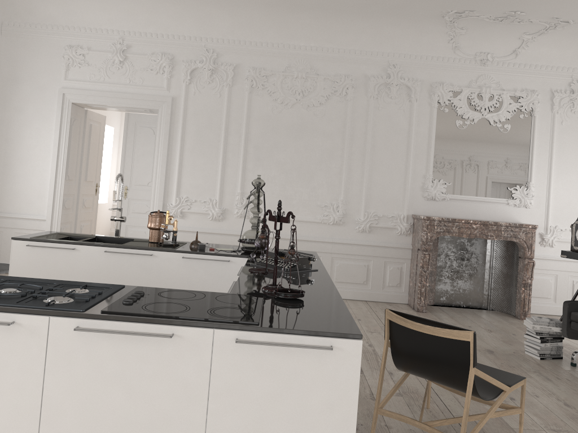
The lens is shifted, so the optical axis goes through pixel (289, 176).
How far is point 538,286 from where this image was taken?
22.6 ft

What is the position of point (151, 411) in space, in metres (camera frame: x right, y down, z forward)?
(-0.53, 0.90, 1.91)

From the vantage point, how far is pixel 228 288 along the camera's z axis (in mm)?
3951

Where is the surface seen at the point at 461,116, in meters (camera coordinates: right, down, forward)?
(2.41, -0.84, 6.98)

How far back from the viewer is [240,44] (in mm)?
6946

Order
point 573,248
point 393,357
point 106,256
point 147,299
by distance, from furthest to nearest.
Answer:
point 573,248 → point 106,256 → point 393,357 → point 147,299

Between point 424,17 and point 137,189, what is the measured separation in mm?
4719

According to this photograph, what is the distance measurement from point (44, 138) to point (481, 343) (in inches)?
239

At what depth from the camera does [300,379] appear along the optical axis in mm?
1922

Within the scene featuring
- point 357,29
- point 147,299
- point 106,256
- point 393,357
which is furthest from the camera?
point 357,29

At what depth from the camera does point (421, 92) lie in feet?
22.9

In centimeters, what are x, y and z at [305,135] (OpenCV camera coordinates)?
(23, -57, 694)

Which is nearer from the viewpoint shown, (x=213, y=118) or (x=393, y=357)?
(x=393, y=357)

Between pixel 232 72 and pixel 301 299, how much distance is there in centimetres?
493

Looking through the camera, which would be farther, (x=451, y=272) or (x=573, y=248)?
(x=451, y=272)

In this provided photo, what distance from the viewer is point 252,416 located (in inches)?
75.4

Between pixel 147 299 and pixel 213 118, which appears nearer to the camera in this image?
pixel 147 299

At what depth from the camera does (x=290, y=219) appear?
6870mm

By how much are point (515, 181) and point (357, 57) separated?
2.79 m

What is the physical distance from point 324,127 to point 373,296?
2432 millimetres

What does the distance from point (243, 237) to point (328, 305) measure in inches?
71.9

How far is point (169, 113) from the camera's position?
6.87 m

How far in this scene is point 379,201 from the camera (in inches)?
273
